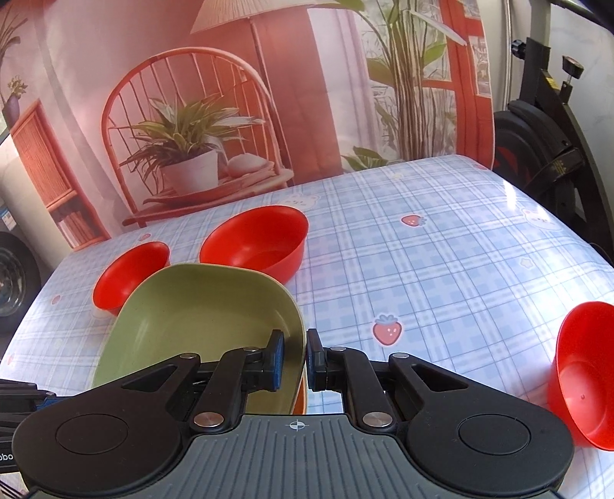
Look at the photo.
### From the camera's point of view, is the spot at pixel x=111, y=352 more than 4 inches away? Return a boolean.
true

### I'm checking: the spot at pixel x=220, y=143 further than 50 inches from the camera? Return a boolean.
false

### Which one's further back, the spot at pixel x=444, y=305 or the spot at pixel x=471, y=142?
the spot at pixel x=471, y=142

